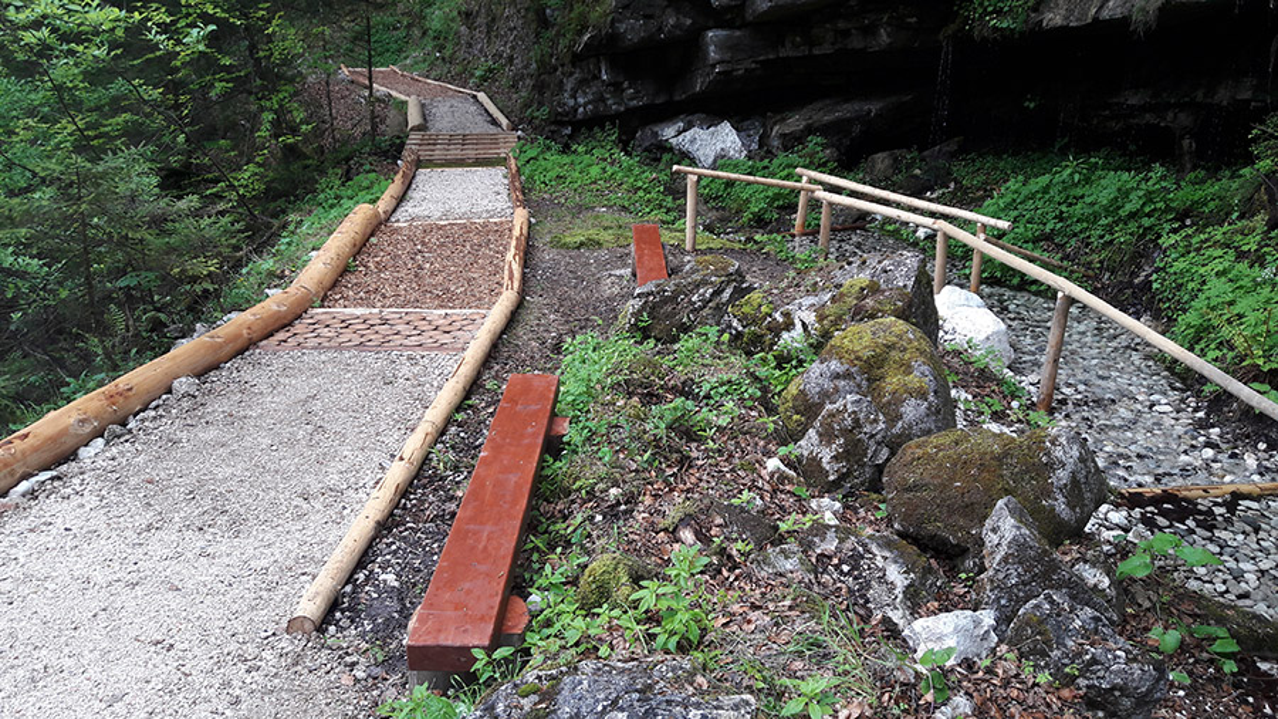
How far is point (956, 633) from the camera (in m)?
2.883
